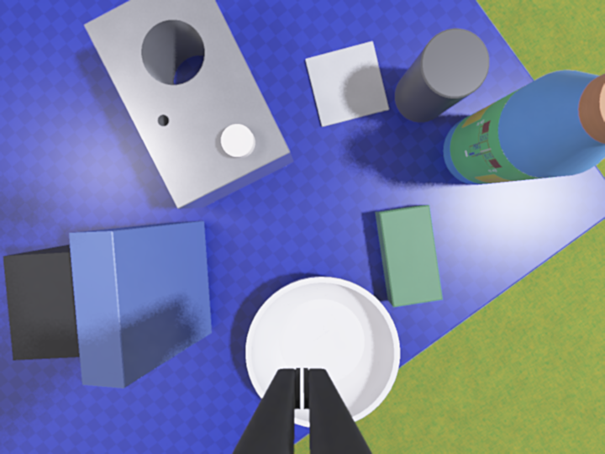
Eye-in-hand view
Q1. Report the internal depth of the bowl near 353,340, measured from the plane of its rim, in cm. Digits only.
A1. 2.6

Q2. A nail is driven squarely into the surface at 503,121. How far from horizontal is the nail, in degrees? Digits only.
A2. 0

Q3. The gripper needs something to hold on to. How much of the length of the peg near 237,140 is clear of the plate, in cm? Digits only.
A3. 0.9

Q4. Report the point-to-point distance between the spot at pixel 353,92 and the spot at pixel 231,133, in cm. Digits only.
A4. 11.2

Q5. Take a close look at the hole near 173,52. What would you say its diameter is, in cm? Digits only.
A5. 3.9

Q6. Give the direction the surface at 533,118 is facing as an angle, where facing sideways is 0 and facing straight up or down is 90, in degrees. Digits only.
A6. 23

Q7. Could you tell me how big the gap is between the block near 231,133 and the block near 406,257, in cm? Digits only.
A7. 7.2

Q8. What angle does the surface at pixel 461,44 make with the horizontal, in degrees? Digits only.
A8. 0

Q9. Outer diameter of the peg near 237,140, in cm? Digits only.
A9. 1.9

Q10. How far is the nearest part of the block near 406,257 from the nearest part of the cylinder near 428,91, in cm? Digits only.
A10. 6.1

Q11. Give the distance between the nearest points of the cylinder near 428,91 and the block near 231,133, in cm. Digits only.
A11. 8.7

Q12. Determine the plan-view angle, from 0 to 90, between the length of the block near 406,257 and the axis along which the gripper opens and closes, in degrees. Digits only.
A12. 81

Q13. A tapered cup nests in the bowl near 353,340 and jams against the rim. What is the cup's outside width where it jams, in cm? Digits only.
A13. 10.2

